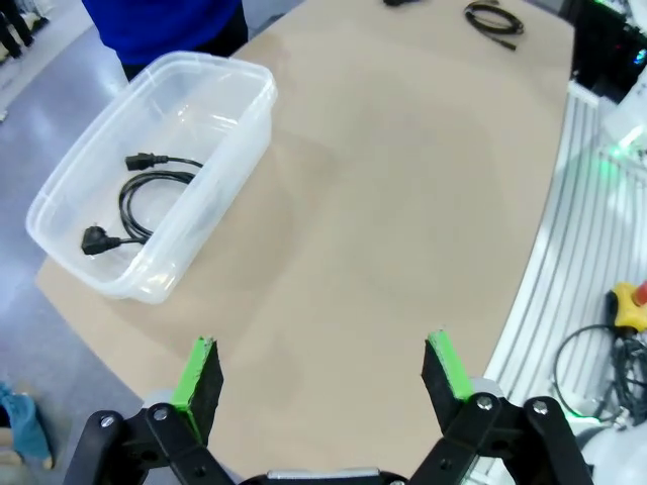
In this photo, does the yellow-and-red button at pixel 629,305 lie less than 0.2 m from the point the shot was taken from? No.
Tell me the distance between the spot at pixel 67,78 and the yellow-and-red button at pixel 629,305. 3.215 m.
What's the z-distance of the spot at pixel 67,78 from the camera? 2.054 m.
How far is the spot at pixel 171,117 from me, looking through this camera? 0.512 m.
